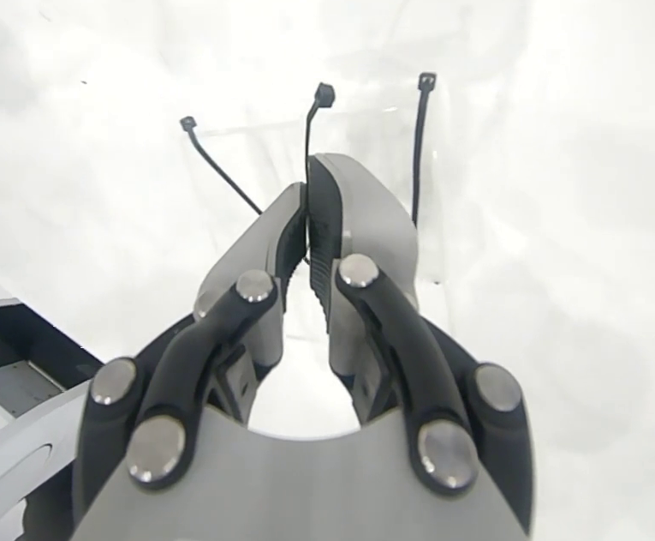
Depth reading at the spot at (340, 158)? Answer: It's 11.0 cm away.
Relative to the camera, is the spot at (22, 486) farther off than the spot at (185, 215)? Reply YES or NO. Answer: YES
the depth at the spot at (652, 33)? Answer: I'd estimate 10.8 cm.
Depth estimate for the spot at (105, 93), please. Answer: The depth is 18.3 cm.
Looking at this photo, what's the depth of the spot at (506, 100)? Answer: Depth: 13.0 cm.
